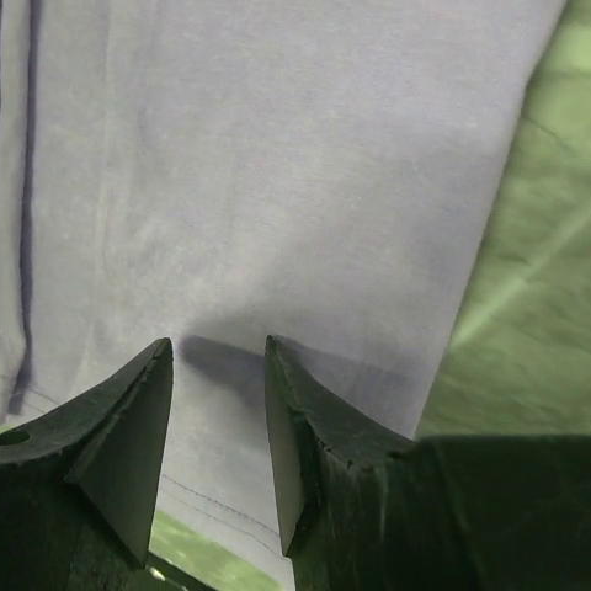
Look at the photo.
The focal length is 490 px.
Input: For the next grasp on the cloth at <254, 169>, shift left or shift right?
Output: right
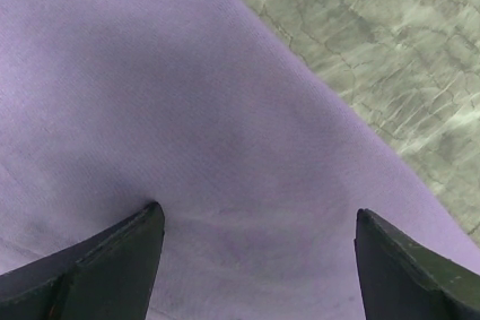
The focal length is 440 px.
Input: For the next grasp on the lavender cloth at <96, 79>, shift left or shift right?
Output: left
